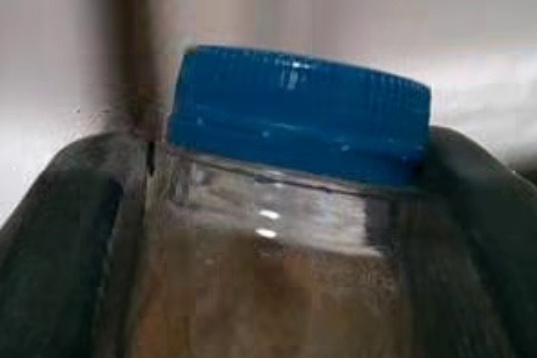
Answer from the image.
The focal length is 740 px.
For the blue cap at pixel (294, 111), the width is 13 millimeters.
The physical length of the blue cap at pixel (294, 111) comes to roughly 31 millimeters.
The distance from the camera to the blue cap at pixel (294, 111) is 84 millimeters.
